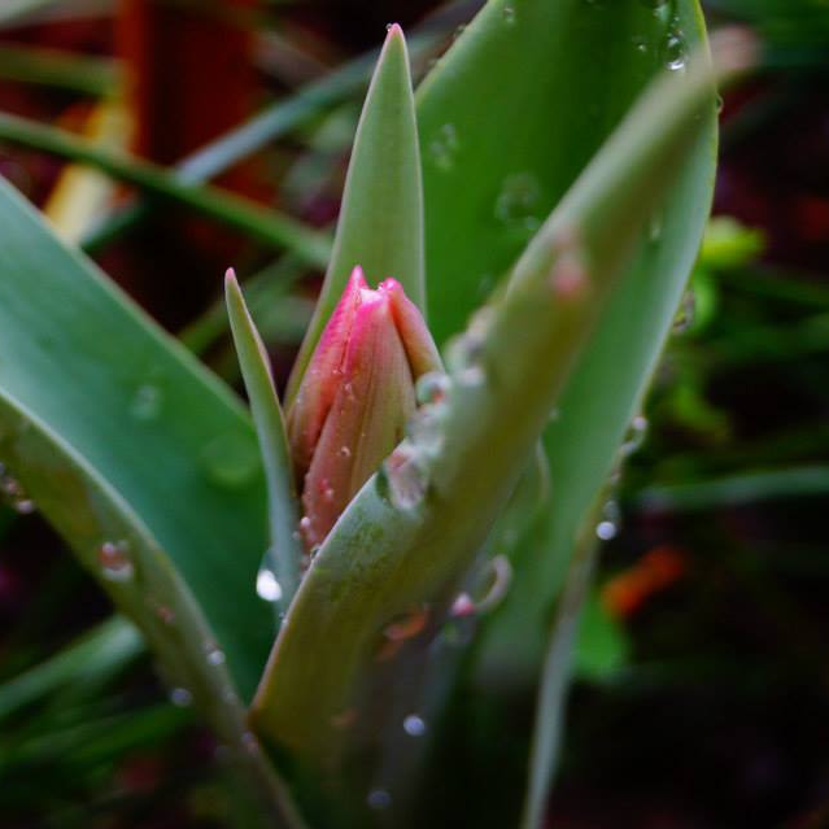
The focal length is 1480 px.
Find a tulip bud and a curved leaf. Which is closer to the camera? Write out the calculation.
Tulip bud: pixel (354, 397), depth ≈ 17.9 cm
Curved leaf: pixel (465, 457), depth ≈ 15.0 cm
Comparison: 15.0 < 17.9
Closer: curved leaf
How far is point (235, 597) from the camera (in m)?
0.223
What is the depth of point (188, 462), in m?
0.225
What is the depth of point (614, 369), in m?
0.208
